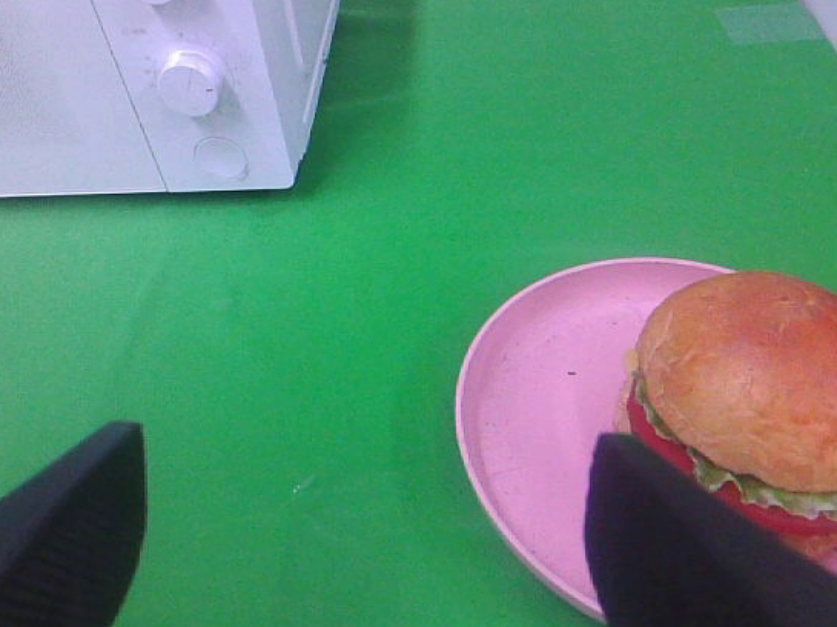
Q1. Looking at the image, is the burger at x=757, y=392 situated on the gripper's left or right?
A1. right

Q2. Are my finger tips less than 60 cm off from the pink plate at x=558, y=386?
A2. Yes.

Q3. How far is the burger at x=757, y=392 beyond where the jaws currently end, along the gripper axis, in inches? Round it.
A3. 6

